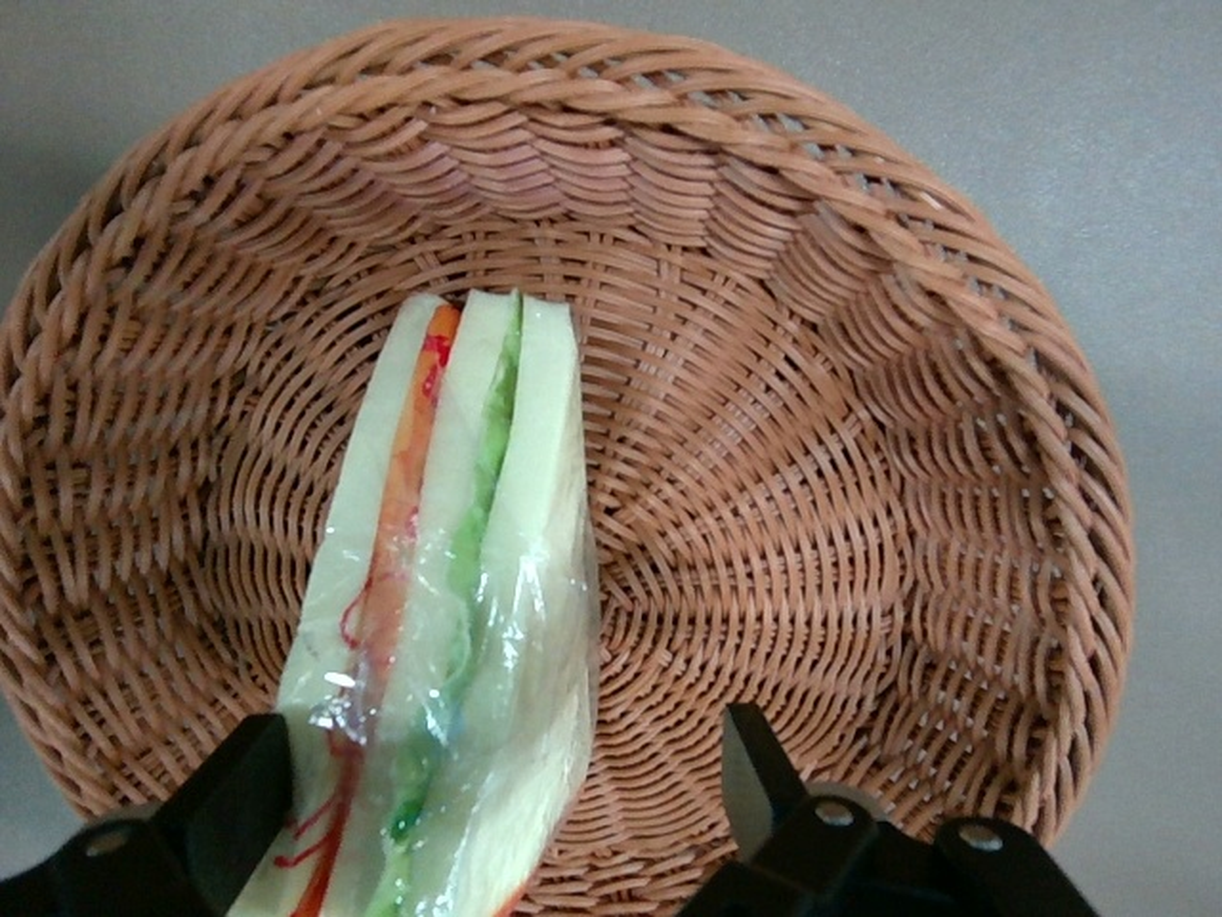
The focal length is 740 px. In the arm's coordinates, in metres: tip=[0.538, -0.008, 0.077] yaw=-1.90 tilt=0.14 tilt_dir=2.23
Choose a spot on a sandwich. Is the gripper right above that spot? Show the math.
Sandwich: at (457, 574)
Spot straight below the gripper: (561, 705)
Gap right in the image ≈ -0.019 m
Gap up in the image ≈ 0.034 m
Image right, in the arm's axes = (cos(yaw), sin(yaw)) = (cos(-1.90), sin(-1.90)) = (-0.323, -0.946)
Image up, in the arm's axes = (-sin(yaw), cos(yaw)) = (0.946, -0.323)
Move = gap right × image right + gap up × image up = -0.019 × (-0.323, -0.946) + 0.034 × (0.946, -0.323) = (0.038, 0.007) m
Goal = tip + move = (0.538, -0.008) + (0.038, 0.007) = (0.576, -0.001) m
Distance to move = √(0.038² + 0.007²) = 0.039 m
Lined up (within 0.02 m)? 0.039 ≥ 0.02, so no
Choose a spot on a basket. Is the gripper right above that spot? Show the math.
Basket: at (802, 381)
Spot straight below the gripper: (561, 705)
Gap right in the image ≈ 0.060 m
Gap up in the image ≈ 0.062 m
Image right, in the arm's axes = (cos(yaw), sin(yaw)) = (cos(-1.90), sin(-1.90)) = (-0.323, -0.946)
Image up, in the arm's axes = (-sin(yaw), cos(yaw)) = (0.946, -0.323)
Move = gap right × image right + gap up × image up = 0.060 × (-0.323, -0.946) + 0.062 × (0.946, -0.323) = (0.039, -0.077) m
Goal = tip + move = (0.538, -0.008) + (0.039, -0.077) = (0.577, -0.085) m
Distance to move = √(0.039² + (-0.077)²) = 0.086 m
Lined up (within 0.02 m)? 0.086 ≥ 0.02, so no
